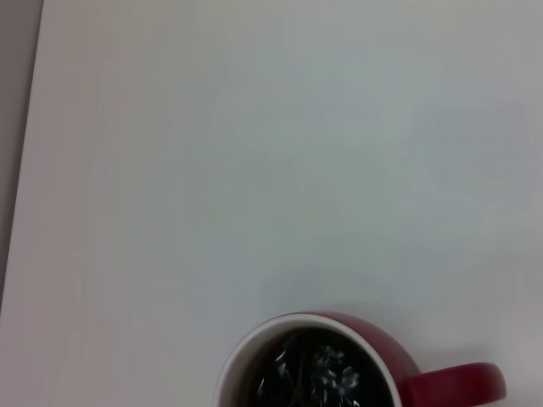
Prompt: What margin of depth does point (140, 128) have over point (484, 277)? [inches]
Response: about 3.8 inches

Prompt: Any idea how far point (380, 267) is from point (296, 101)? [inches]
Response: about 4.7 inches

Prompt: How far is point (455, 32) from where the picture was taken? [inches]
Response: about 13.1 inches

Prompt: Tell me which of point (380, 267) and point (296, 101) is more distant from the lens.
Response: point (296, 101)

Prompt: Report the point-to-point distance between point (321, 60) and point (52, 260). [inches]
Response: about 8.9 inches

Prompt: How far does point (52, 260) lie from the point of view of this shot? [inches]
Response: about 14.7 inches

